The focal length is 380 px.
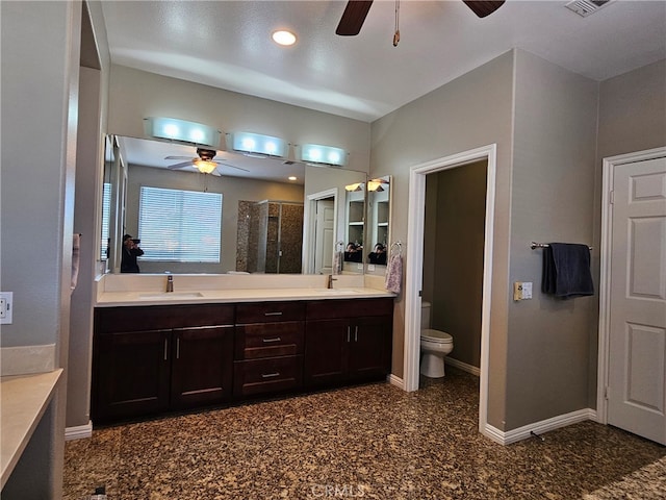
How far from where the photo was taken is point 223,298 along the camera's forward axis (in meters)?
2.85

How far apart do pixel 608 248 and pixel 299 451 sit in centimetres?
270

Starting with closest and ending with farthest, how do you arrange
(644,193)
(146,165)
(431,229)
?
(644,193) → (146,165) → (431,229)

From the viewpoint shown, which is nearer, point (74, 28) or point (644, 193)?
point (74, 28)

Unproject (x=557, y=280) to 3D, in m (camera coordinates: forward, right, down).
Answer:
(2.62, 1.56, 0.21)

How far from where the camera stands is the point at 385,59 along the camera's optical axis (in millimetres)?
2766

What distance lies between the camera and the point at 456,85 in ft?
9.87

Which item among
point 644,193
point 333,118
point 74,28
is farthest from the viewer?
point 333,118

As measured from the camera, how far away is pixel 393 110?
3725mm

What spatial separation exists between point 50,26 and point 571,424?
383cm

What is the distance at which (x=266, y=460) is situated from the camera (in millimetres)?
2213

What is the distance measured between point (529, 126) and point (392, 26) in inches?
45.0

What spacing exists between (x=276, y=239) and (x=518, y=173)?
7.06 ft

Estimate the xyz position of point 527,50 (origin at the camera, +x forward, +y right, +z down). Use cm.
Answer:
(256, 132, -136)

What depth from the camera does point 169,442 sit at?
238cm

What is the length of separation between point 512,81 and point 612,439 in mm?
2579

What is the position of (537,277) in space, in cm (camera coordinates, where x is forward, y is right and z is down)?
(265, 145, 20)

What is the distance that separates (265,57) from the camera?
279cm

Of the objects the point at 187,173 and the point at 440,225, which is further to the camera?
the point at 440,225

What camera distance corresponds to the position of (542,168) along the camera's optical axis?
104 inches

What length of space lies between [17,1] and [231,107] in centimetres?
214

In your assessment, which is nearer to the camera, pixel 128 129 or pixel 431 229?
pixel 128 129

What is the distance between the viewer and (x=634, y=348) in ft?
8.93
